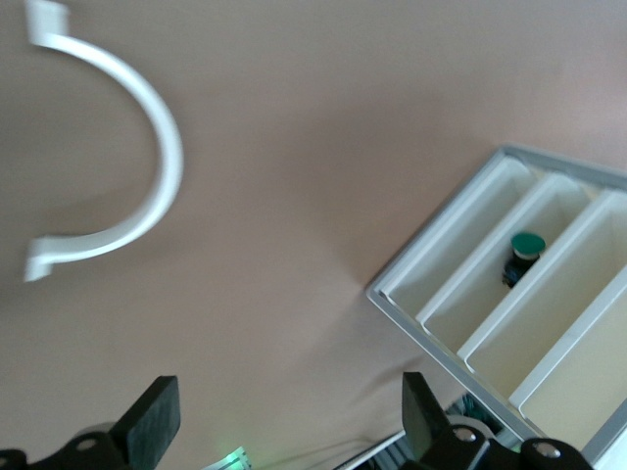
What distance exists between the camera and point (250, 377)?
487 millimetres

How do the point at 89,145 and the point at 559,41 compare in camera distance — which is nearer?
the point at 89,145

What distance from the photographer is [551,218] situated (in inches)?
18.79

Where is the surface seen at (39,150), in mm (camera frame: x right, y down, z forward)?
(-200, -64, 272)

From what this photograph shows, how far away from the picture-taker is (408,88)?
0.401m

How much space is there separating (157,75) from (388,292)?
357 millimetres

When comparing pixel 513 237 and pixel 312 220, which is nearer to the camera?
pixel 312 220

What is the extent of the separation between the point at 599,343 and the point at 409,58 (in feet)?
1.071

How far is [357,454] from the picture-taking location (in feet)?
2.390

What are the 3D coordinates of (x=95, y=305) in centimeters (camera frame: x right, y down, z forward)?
(-20.2, 6.0, 34.5)

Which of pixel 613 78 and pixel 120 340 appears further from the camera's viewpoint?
pixel 613 78

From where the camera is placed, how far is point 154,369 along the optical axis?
1.342 feet

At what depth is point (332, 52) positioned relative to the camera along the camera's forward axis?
34.4 cm

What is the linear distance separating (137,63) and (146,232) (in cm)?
13.9

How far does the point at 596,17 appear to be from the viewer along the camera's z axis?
0.491 metres

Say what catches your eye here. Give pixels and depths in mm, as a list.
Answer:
- green-capped button (528, 249): 461 mm

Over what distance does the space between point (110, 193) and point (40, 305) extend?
4.58 inches

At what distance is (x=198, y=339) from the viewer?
1.374ft
